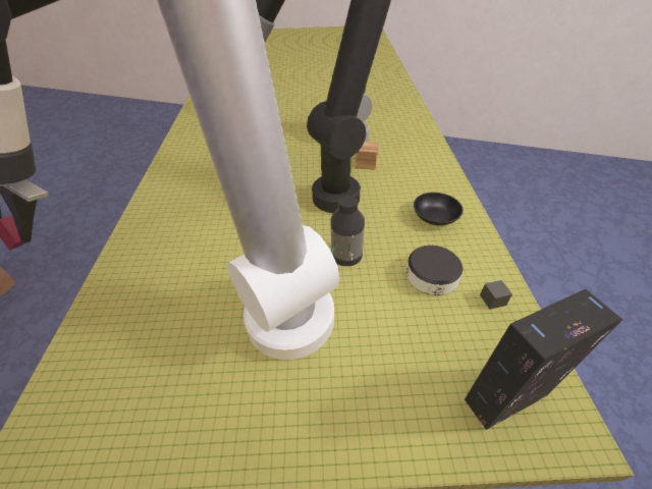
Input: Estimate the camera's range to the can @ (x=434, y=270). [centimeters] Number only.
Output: 56
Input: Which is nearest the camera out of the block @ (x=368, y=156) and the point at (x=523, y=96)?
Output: block @ (x=368, y=156)
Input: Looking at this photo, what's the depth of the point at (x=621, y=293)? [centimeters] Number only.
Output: 169
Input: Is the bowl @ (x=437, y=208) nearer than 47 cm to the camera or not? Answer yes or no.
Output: No.
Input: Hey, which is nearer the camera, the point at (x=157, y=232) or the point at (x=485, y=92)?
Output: point at (x=157, y=232)
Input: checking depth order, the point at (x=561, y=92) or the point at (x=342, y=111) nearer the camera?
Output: point at (x=342, y=111)
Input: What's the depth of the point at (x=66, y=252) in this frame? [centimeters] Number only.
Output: 198
